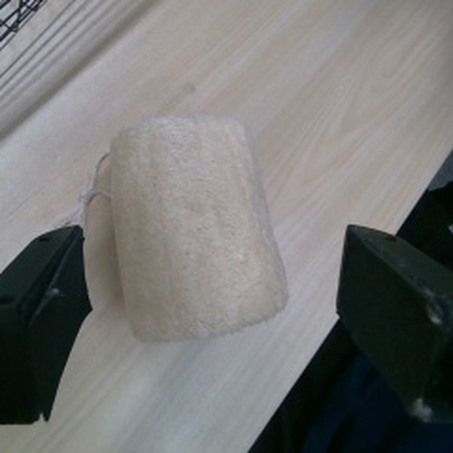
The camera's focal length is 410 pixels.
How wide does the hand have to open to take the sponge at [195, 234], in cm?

5.6 cm wide.

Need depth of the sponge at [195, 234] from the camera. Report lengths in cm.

13.8 cm from the camera.

